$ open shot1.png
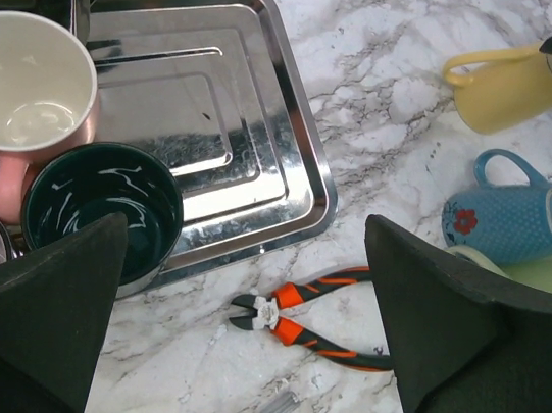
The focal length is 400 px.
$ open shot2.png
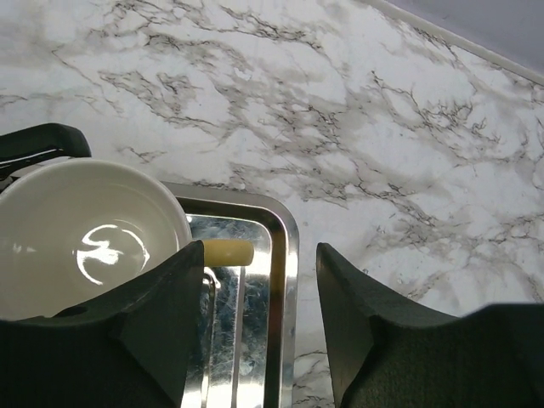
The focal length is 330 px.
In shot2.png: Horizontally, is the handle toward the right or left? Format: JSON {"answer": "left"}
